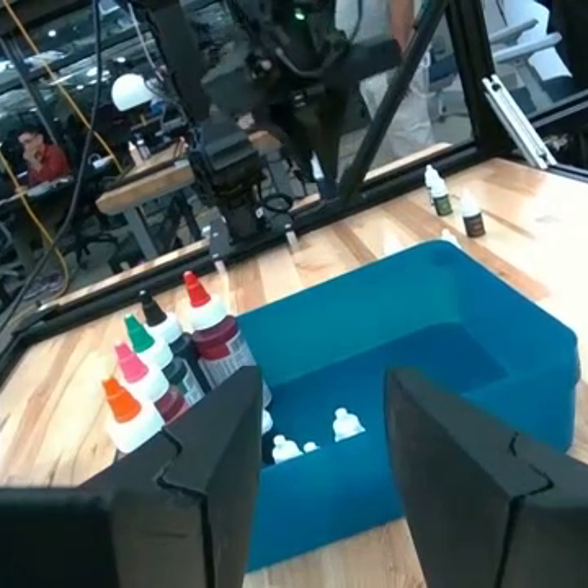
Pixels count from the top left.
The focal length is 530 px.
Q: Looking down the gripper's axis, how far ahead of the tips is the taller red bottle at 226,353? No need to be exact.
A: 23 cm
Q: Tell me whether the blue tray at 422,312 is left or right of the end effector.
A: right
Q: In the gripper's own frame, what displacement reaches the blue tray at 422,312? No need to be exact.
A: 10 cm right; 10 cm down; 30 cm forward
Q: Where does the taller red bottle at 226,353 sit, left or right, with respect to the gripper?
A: left
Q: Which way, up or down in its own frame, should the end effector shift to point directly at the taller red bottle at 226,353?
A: down
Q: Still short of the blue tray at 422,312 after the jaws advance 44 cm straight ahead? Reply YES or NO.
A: NO
